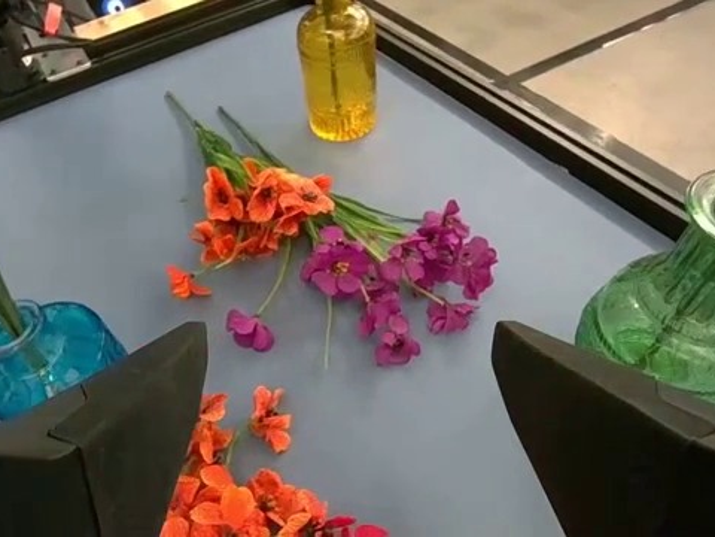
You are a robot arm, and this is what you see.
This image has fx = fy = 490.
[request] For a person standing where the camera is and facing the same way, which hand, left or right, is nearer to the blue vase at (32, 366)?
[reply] left
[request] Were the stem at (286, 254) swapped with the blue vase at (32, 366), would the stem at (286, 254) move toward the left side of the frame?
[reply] yes
